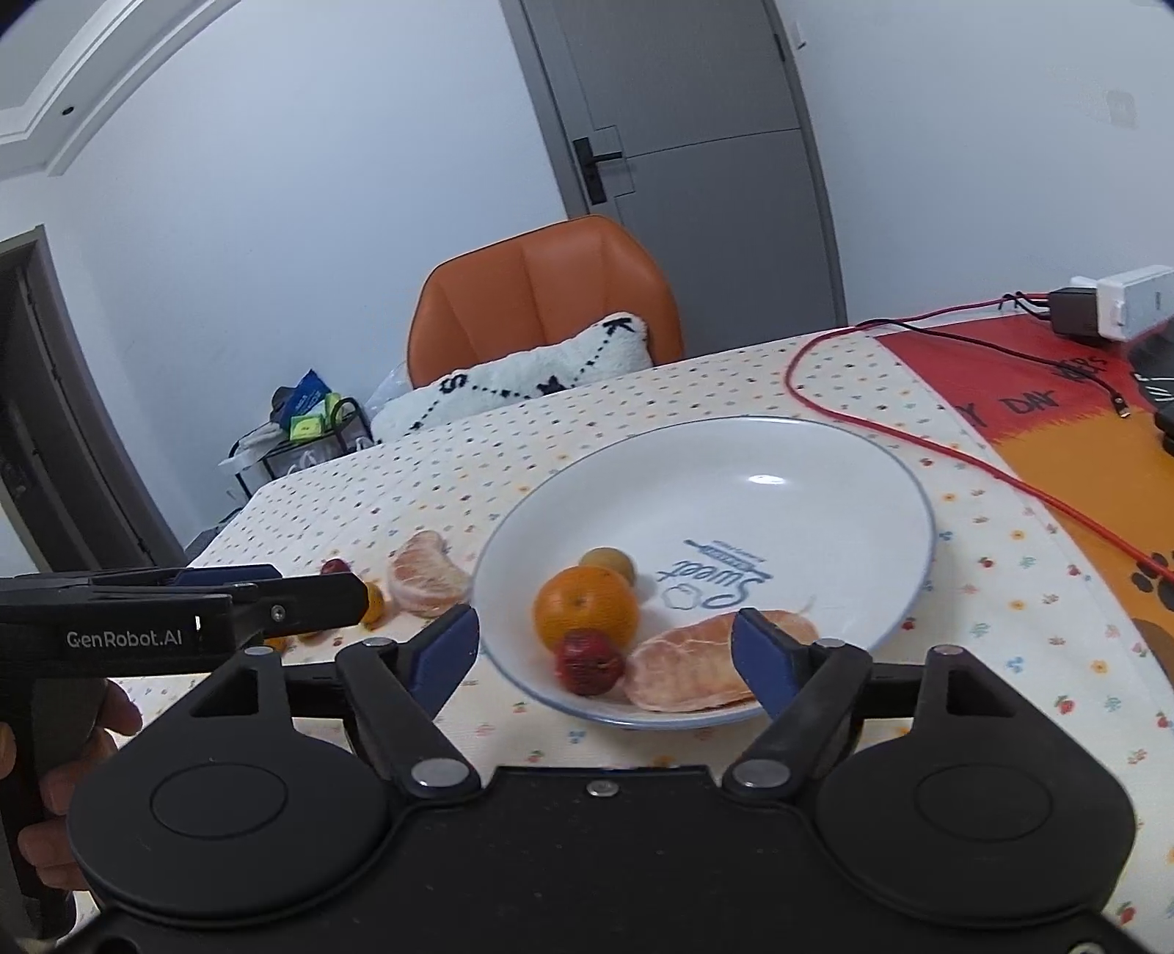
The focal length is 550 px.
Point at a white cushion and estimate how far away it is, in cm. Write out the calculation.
Pixel: (609, 349)
Edges: (380, 411), (647, 336)
Size in the image = √((647 - 380)² + (411 - 336)²) = 277 px
Real size ≈ 46.9 cm
Depth = focal length · real size / size in the image = 550 · 46.9 / 277 = 93.1 cm
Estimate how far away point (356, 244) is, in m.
1.747
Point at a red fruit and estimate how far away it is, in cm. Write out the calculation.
Pixel: (588, 664)
Edges: (555, 662), (623, 662)
Size in the image = 623 - 555 = 68 px
Real size ≈ 2.5 cm
Depth = focal length · real size / size in the image = 550 · 2.5 / 68 = 20.2 cm
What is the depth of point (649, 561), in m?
0.282
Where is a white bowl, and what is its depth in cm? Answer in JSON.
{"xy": [805, 518], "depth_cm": 26.6}
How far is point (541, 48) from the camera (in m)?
1.387
